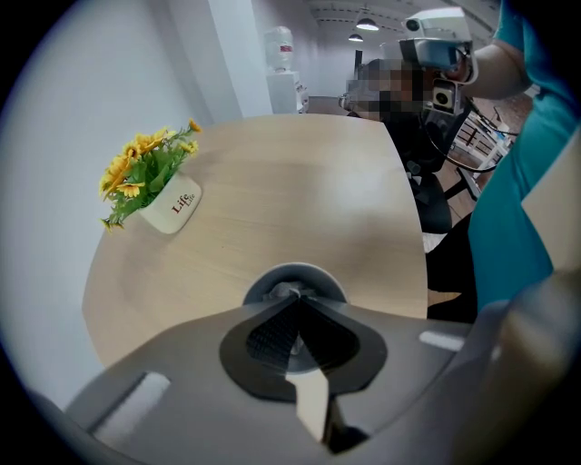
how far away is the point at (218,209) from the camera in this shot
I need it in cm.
22.4cm.
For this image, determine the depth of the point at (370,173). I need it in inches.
The point at (370,173) sits about 9.0in away.
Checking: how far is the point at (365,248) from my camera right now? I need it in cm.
The point at (365,248) sits about 16.8cm away.
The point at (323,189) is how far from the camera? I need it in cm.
21.6cm.
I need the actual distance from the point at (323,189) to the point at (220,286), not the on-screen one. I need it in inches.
It comes to 8.4in.
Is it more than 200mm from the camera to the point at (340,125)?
yes
